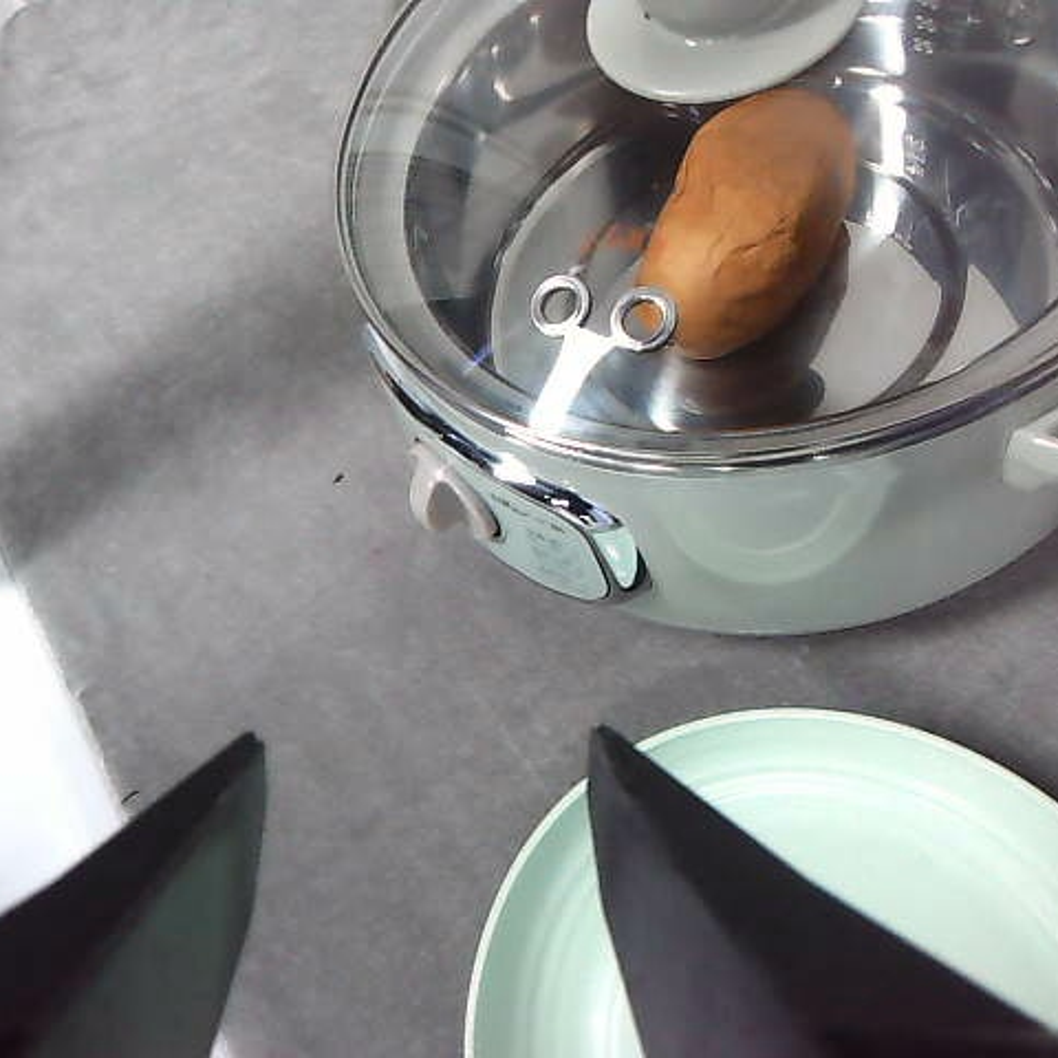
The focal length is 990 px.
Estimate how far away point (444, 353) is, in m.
0.293
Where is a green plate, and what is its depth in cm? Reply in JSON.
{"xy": [944, 847], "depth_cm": 30.1}
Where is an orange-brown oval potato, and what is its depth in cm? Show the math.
Pixel: (748, 225)
Edges: (674, 192), (828, 258)
Size in the image = √((828 - 674)² + (258 - 192)²) = 168 px
Actual size ≈ 5.4 cm
Distance from the camera = focal length · actual size / size in the image = 990 · 5.4 / 168 = 31.8 cm
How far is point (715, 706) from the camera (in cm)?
34.8
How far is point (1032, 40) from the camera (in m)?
0.305
